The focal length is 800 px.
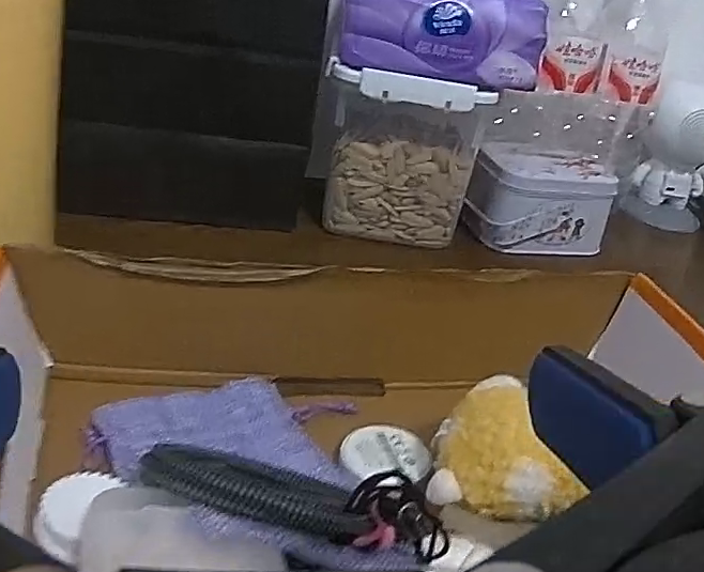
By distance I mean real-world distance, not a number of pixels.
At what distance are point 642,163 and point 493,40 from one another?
0.935ft

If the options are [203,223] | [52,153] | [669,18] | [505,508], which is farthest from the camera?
[669,18]

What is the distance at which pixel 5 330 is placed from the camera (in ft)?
1.02

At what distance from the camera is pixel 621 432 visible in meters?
0.11

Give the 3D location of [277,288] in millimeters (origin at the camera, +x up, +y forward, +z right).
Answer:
(-1, 370, -34)

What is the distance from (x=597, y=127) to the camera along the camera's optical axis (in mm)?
658

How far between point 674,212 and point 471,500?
1.640 ft

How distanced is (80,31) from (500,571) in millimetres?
496

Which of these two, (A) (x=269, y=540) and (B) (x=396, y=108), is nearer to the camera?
(A) (x=269, y=540)

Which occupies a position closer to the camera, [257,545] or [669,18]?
[257,545]

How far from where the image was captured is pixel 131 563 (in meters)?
0.23

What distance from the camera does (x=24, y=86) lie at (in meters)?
0.38

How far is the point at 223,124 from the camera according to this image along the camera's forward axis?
52.6 centimetres

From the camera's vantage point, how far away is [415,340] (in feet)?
1.32

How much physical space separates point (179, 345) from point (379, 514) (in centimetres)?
15.0

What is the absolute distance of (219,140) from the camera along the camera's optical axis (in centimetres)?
53.0

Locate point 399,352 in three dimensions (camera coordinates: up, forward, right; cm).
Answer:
(-3.4, 40.3, 2.4)

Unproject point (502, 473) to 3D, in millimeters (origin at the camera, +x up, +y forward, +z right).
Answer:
(-75, 309, 60)

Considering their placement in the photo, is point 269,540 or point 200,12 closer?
point 269,540

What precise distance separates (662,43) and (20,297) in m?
0.56

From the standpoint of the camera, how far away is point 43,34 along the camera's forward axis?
15.07 inches

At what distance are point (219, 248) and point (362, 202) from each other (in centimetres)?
10.5

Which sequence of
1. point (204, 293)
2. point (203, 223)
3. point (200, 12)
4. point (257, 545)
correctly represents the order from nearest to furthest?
1. point (257, 545)
2. point (204, 293)
3. point (200, 12)
4. point (203, 223)
